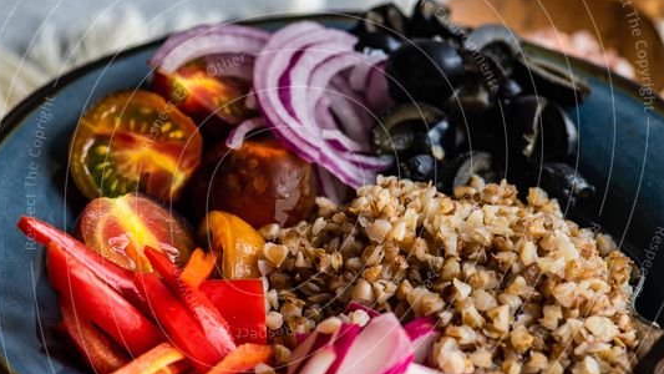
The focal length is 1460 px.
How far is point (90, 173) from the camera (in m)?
0.435
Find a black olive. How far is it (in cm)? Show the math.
Position in the image: (425, 71)
Edges: (386, 76), (464, 66)
Apparent span = sqrt((464 - 386)**2 + (76 - 66)**2) = 79 px
True span ~ 2.3 cm
Depth = focal length * true span / apparent span = 1460 * 2.3 / 79 = 42.5 cm
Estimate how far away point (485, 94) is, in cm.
43.8
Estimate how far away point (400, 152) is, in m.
0.438
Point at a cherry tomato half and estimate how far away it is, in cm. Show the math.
Position in the image: (133, 147)
Edges: (71, 152), (201, 142)
Apparent span = sqrt((201 - 71)**2 + (152 - 142)**2) = 130 px
True span ~ 3.9 cm
Depth = focal length * true span / apparent span = 1460 * 3.9 / 130 = 43.8 cm
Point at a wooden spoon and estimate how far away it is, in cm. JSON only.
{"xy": [602, 14], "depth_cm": 55.6}
